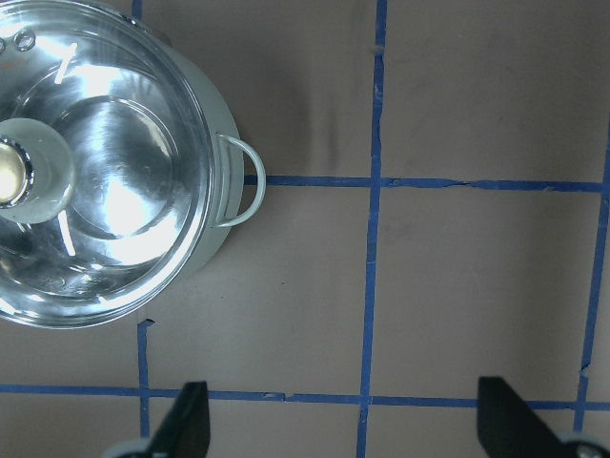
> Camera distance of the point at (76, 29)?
about 330 mm
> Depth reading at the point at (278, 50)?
about 436 mm
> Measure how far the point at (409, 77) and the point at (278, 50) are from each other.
about 132 mm
